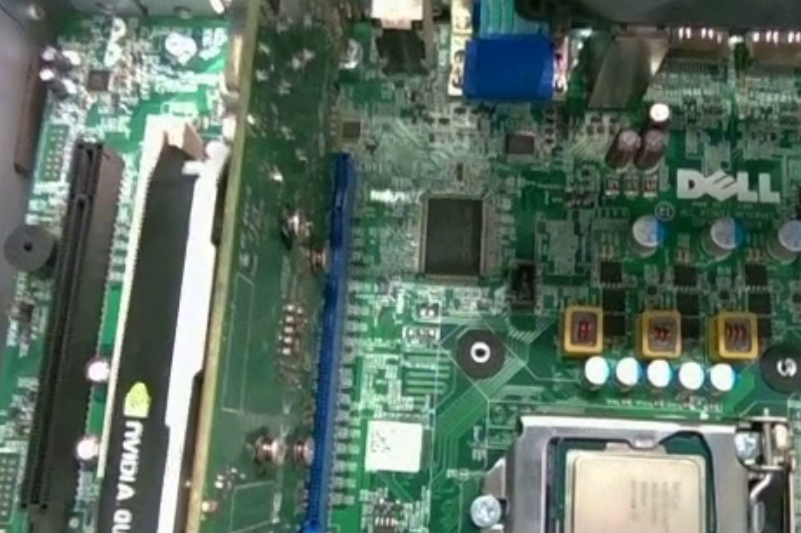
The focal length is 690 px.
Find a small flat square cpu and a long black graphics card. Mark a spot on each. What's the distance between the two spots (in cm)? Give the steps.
Small flat square cpu: pixel (634, 516), depth ≈ 15.9 cm
Long black graphics card: pixel (148, 486), depth ≈ 9.5 cm
Difference in the image plane ≈ 8.6 cm
Depth difference = 15.9 - 9.5 = 6.4 cm
Total distance = √(difference in the image plane² + depth difference²) = √(8.6² + 6.4²) = 10.7 cm
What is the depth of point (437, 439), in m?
0.166
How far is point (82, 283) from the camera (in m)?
0.163
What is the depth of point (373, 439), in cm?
16.5
